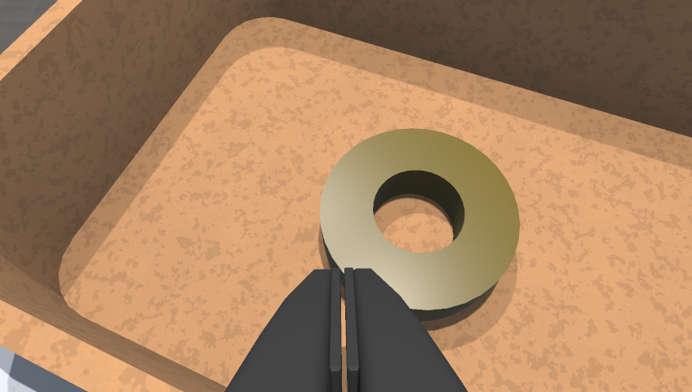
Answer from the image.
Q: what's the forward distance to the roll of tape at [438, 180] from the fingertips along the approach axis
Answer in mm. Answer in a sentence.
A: The fingertips would draw level with the roll of tape at [438, 180] after a forward move of 59mm.
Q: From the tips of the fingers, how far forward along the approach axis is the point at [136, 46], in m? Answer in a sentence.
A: Ignoring sideways offset, the point at [136, 46] is ahead of the fingertips along the gripper's axis by 0.085m.
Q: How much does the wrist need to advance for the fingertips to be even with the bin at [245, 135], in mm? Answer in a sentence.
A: Along where the gripper points, the separation between its tips and the bin at [245, 135] is 96mm.
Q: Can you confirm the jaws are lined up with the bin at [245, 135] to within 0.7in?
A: No
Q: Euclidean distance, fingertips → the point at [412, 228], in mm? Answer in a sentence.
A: The gap from the gripper tips to the point at [412, 228] is around 68mm.
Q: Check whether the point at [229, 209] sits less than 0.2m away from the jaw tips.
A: Yes
